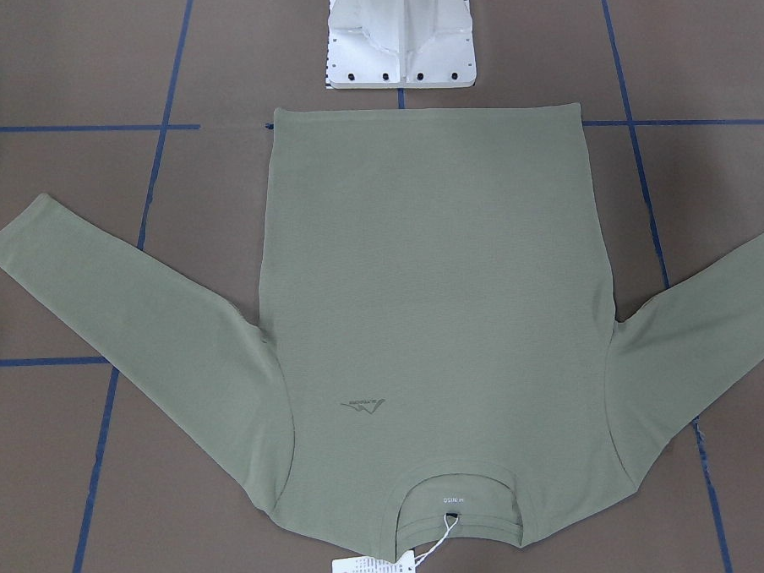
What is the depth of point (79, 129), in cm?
96.9
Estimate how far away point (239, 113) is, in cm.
99.1
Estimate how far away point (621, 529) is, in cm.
74.9
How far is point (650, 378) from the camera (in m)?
0.83
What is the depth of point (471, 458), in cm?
77.1
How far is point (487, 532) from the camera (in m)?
0.73
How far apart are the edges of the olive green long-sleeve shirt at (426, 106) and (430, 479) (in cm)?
60.7
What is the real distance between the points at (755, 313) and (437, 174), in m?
0.54
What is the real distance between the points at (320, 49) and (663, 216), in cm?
67.1
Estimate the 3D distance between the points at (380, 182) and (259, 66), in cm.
32.9
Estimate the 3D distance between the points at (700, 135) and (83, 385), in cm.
103.9
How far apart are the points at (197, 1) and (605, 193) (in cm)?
83.2
